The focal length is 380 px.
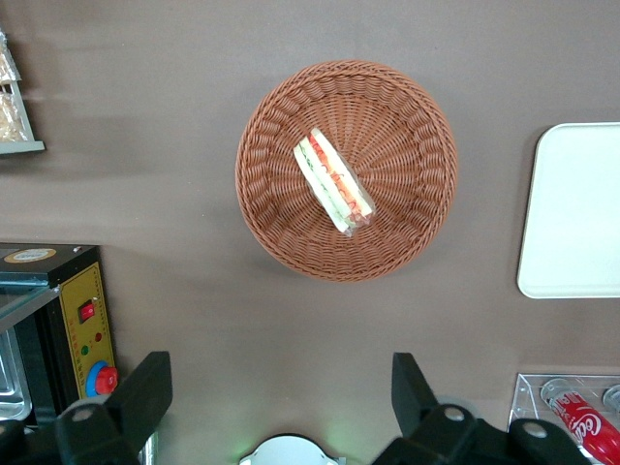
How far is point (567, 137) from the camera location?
0.523 meters

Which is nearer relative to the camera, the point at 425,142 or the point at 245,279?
the point at 425,142

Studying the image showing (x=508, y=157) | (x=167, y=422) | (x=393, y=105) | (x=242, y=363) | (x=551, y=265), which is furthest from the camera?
(x=167, y=422)

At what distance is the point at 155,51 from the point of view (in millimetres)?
507

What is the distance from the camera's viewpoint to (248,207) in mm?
509

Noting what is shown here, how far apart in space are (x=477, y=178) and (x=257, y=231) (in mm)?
326

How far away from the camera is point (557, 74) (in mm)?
501

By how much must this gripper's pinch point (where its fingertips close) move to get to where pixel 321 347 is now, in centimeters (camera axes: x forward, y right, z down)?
(47.2, 2.6, 13.3)

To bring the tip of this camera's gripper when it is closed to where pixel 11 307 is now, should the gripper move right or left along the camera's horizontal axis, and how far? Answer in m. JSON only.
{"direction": "left", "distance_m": 0.340}

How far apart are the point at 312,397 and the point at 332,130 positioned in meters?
0.459

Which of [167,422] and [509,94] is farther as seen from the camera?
[167,422]

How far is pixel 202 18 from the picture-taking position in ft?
1.619

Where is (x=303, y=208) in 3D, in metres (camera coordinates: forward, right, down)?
(0.554, -0.013, -0.042)

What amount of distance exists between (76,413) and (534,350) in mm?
696

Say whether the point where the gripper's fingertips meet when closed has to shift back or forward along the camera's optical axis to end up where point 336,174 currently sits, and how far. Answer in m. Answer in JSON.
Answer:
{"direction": "forward", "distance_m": 0.295}

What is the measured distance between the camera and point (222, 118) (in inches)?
20.88

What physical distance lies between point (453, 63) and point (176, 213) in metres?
0.449

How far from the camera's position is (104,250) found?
59.5 cm

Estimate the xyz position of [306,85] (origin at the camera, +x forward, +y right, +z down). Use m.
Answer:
(0.470, -0.008, -0.190)

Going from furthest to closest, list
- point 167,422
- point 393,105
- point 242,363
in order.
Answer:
point 167,422 > point 242,363 > point 393,105

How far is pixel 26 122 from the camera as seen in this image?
52.6 cm

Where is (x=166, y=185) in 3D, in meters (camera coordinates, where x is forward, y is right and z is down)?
(0.561, -0.219, -0.078)

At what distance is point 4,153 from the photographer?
515 mm

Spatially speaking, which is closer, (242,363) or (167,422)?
(242,363)

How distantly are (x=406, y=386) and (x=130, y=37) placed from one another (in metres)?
0.567

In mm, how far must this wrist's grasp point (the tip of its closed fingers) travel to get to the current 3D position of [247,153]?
371

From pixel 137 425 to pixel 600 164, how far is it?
64.4 centimetres
